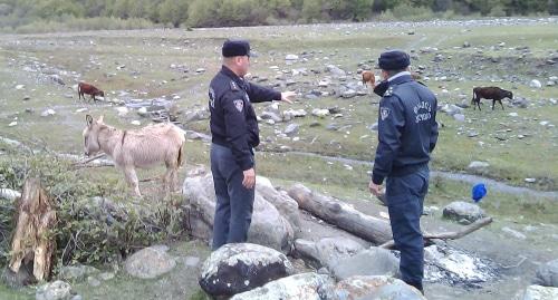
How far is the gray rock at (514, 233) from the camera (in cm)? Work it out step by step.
Edges: (501, 228), (526, 238)
Physical size ~ 42.8 cm
Apparent size = sqrt((526 - 501)**2 + (238 - 228)**2) = 27 px
Focal length ~ 660 px
Distance from the camera = focal length * physical size / apparent size = 660 * 42.8 / 27 = 1046.2 cm
